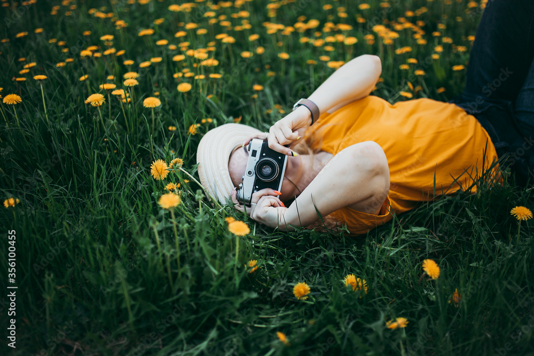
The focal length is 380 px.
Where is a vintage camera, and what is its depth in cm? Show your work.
Position in the image: (261, 170)
Edge pixels: (245, 204), (271, 149)
Size in the image = √((271 - 245)² + (204 - 149)²) = 61 px
Actual size ≈ 13.8 cm
Distance from the camera = focal length × actual size / size in the image = 380 × 13.8 / 61 = 86.0 cm
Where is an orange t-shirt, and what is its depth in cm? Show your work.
Position in the image: (407, 150)
Edge pixels: (308, 142), (495, 155)
Size in the image = √((495 - 308)² + (155 - 142)²) = 187 px
Actual size ≈ 45.4 cm
Distance from the camera = focal length × actual size / size in the image = 380 × 45.4 / 187 = 92.3 cm
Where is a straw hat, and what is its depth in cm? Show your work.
Position in the image: (220, 157)
Edge pixels: (209, 194), (230, 123)
Size in the image = √((230 - 209)² + (194 - 123)²) = 74 px
Actual size ≈ 17.6 cm
Distance from the camera = focal length × actual size / size in the image = 380 × 17.6 / 74 = 90.4 cm
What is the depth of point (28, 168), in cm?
91.5
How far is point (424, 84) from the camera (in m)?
1.263
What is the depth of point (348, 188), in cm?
78.1
